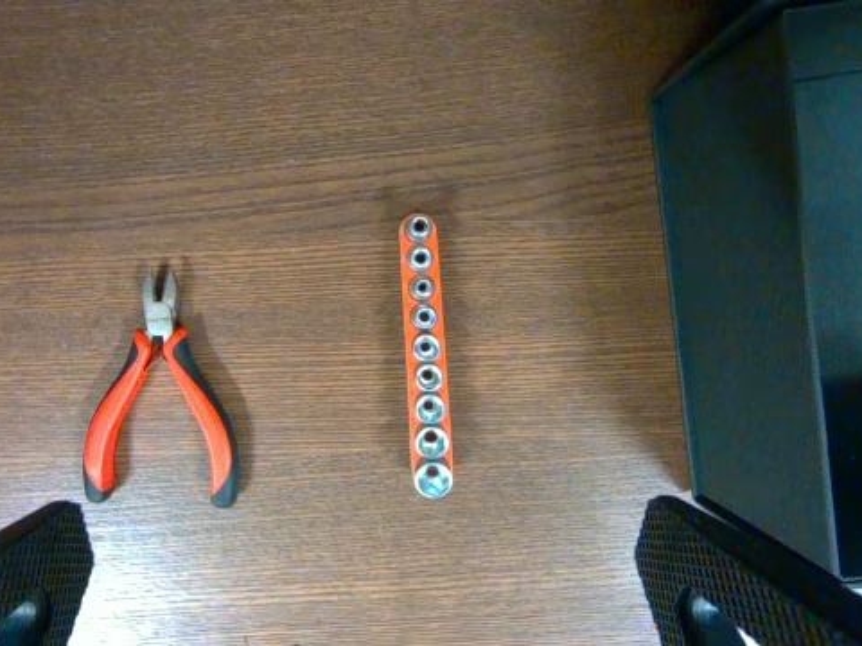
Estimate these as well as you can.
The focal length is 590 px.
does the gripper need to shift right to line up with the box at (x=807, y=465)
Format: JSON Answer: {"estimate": true}
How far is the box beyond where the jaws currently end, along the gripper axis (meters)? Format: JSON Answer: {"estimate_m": 0.077}
